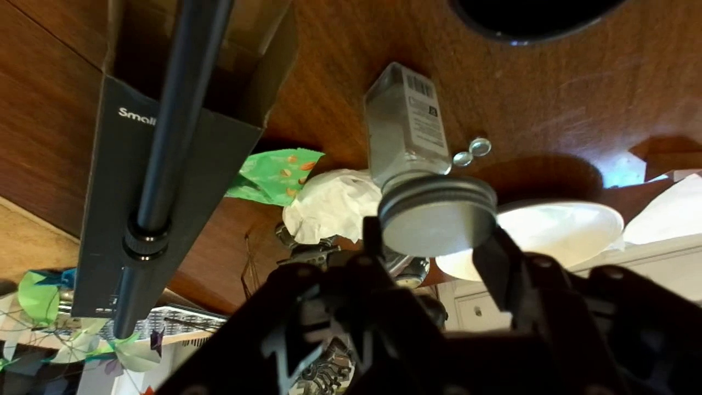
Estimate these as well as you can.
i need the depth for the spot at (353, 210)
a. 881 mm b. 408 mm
b.
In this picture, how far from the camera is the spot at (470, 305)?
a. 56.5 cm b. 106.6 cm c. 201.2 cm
c.
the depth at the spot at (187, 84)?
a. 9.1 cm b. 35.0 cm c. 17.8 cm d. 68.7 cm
c.
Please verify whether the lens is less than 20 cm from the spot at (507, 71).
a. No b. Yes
a.
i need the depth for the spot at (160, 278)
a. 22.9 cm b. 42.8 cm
b.
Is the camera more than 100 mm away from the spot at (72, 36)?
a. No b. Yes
b.
